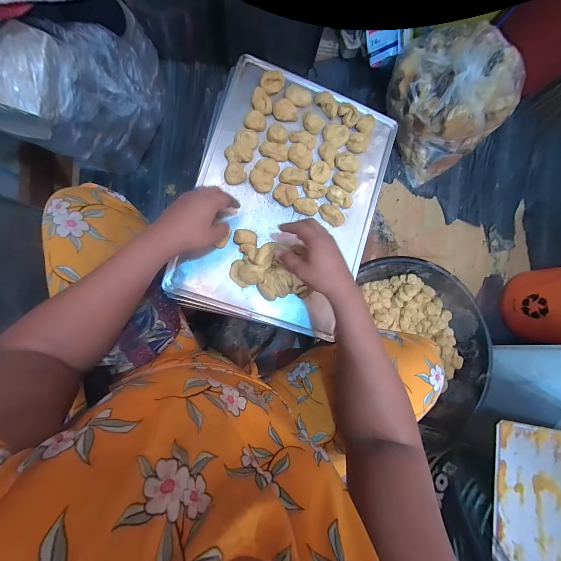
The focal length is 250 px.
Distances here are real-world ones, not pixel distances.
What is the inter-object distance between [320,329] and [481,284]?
0.84m

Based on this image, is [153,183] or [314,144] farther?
[153,183]

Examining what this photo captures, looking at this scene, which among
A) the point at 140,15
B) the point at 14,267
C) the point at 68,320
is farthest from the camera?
the point at 140,15

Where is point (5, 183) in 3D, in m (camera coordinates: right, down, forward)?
(-0.643, -0.228, 0.575)

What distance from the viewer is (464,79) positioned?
617mm

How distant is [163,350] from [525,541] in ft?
2.67

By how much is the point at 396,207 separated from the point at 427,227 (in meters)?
0.14

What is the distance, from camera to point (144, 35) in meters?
0.58

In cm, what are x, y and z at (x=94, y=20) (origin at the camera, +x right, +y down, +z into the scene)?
(-32.7, -45.7, 43.2)

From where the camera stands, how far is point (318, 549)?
0.590 ft

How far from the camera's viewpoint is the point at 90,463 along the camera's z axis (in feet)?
0.49

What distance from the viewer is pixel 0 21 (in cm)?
33.4

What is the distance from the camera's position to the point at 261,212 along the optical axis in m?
0.45

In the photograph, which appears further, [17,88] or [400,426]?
[17,88]

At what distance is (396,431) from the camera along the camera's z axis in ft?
1.00

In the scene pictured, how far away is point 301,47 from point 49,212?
2.587ft

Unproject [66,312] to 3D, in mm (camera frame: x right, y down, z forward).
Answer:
(-241, 36, 278)

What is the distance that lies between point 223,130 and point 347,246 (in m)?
0.31

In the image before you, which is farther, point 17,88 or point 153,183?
point 153,183

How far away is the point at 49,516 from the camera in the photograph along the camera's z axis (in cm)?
12.2

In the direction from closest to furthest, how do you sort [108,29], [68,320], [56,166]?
1. [68,320]
2. [108,29]
3. [56,166]

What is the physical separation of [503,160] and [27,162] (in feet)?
5.12

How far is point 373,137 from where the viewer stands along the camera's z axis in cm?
48.3
